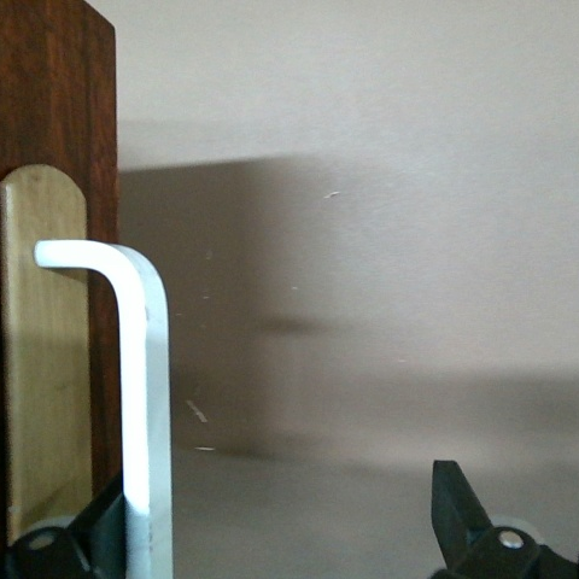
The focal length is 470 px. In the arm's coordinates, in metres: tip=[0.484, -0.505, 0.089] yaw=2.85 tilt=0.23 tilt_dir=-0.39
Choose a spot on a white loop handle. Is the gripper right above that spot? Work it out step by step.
White loop handle: at (144, 397)
Where the gripper would land: (347, 395)
Offset right in the image ~ -0.024 m
Offset up in the image ~ 0.040 m
Image right, in the arm's axes = (cos(yaw), sin(yaw)) = (cos(2.85), sin(2.85)) = (-0.958, 0.287)
Image up, in the arm's axes = (-sin(yaw), cos(yaw)) = (-0.287, -0.958)
Move = offset right * image right + offset up * image up = -0.024 * (-0.958, 0.287) + 0.040 * (-0.287, -0.958) = (0.012, -0.045) m
Goal = tip + move = (0.484, -0.505) + (0.012, -0.045) = (0.496, -0.550) m
Length of the move = sqrt(0.012**2 + (-0.045)**2) = 0.047 m
Lined up (within 0.02 m)? 0.047 >= 0.02, so no
